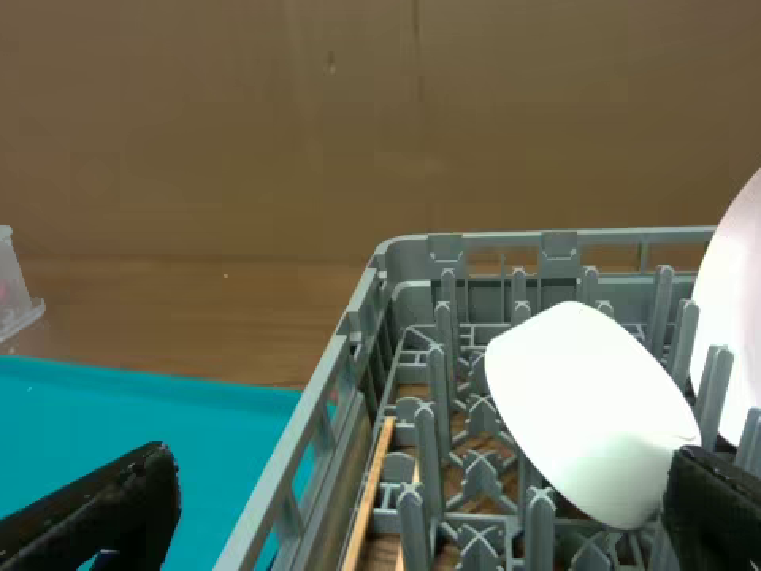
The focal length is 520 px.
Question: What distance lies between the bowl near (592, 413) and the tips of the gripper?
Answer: 0.148 m

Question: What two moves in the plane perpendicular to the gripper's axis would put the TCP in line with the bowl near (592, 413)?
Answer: right by 0.073 m; down by 0.072 m

